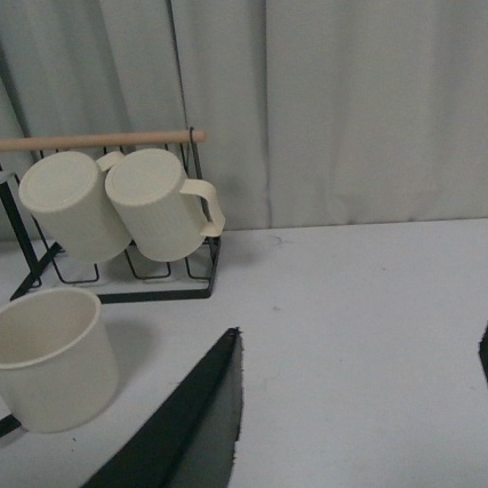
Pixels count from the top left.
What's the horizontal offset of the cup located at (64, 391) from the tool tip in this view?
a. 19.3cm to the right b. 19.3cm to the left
b.
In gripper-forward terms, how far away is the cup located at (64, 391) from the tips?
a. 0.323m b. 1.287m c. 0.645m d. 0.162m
d.
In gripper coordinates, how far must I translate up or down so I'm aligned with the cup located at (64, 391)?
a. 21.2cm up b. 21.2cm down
b.
